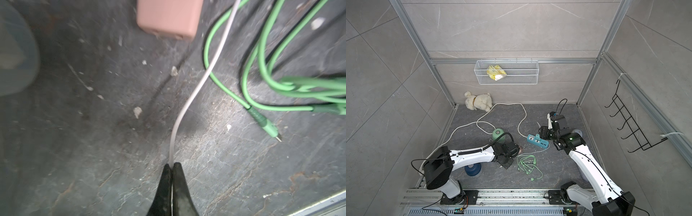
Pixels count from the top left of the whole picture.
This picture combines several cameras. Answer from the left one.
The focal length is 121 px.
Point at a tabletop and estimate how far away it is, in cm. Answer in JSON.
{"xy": [93, 131], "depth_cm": 13.0}
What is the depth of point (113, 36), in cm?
10.4
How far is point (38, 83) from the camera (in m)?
0.121
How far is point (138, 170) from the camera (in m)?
0.139
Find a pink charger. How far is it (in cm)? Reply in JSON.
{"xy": [168, 17], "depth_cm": 7.7}
